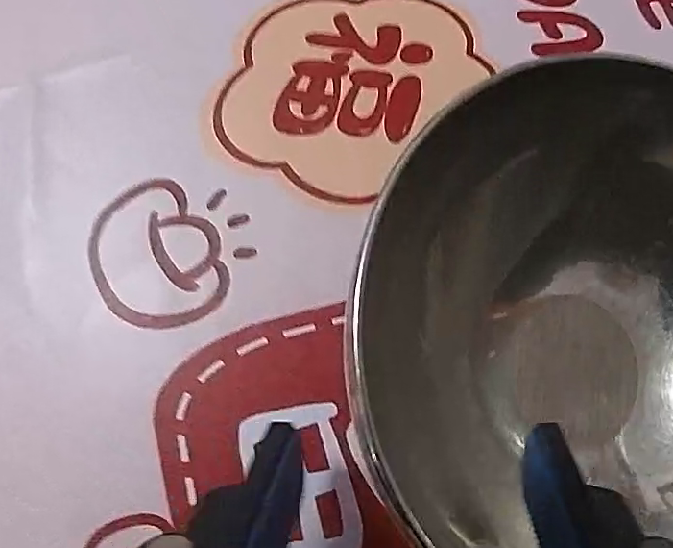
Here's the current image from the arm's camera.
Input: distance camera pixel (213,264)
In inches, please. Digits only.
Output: 6.4
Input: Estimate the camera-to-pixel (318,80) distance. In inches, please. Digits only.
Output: 7.2
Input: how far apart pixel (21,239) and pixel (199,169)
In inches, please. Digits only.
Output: 2.4
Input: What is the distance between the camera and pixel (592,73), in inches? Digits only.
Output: 4.3
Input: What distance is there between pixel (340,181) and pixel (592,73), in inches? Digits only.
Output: 3.2
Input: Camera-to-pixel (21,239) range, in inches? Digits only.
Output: 6.5
